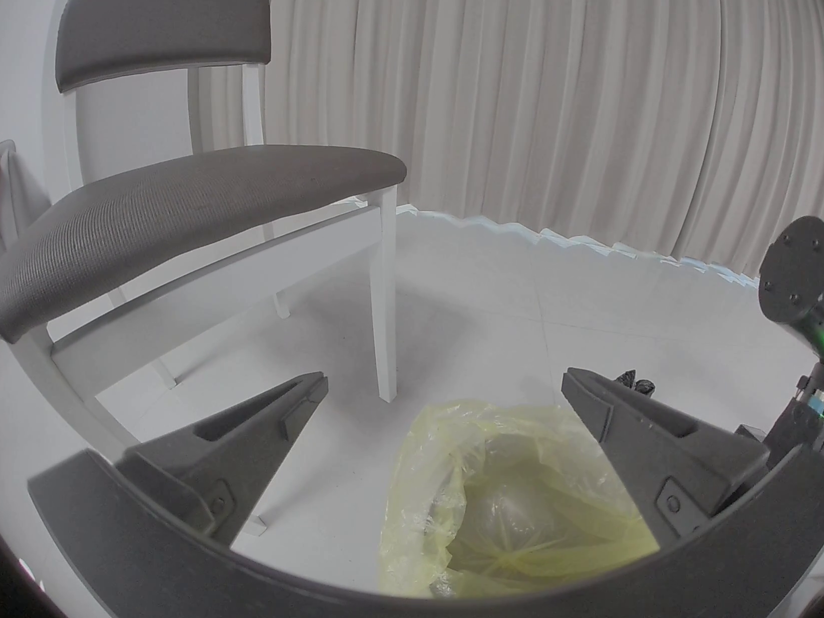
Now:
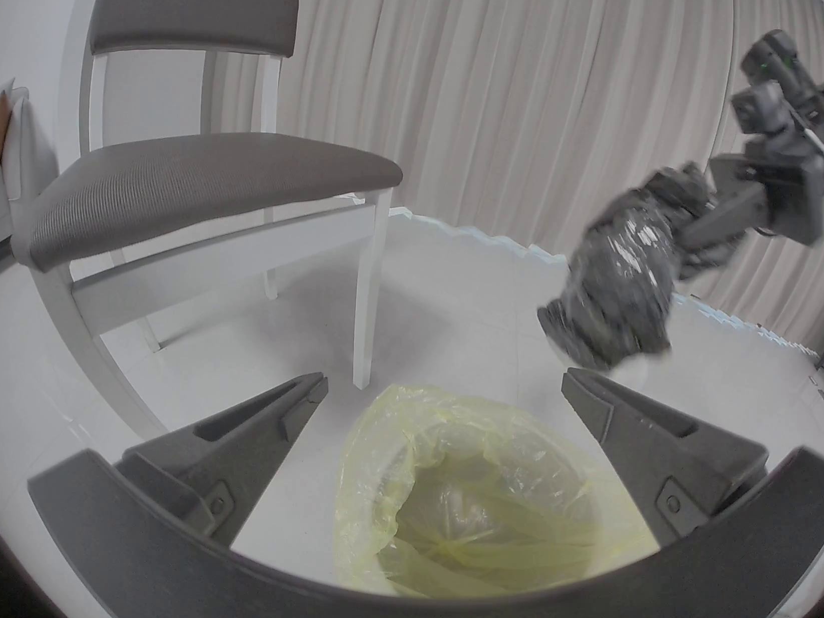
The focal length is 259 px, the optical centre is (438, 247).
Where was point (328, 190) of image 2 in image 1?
[323, 195]
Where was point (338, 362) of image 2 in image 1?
[361, 375]
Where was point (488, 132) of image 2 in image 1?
[484, 117]
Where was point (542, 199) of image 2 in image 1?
[548, 179]
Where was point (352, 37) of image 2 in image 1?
[332, 40]
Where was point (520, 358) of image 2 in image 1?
[549, 347]
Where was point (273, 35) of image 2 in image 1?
[247, 43]
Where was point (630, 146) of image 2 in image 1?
[632, 114]
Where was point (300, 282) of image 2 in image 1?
[312, 296]
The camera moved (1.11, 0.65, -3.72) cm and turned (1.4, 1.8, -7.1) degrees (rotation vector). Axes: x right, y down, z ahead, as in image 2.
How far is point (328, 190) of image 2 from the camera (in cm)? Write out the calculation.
Match in image 1: (323, 195)
Lens distortion: small
Without the rotation = (323, 195) rotated by (-1.4, -1.8, 7.1) degrees = (321, 186)
Disparity in x = 321 − 328 = -7 px, too small to triangulate
Estimated depth ≈ 21.7 cm
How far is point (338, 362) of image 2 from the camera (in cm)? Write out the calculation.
Match in image 1: (361, 375)
Lens distortion: too large to triangulate
Estimated depth ≈ 52.7 cm
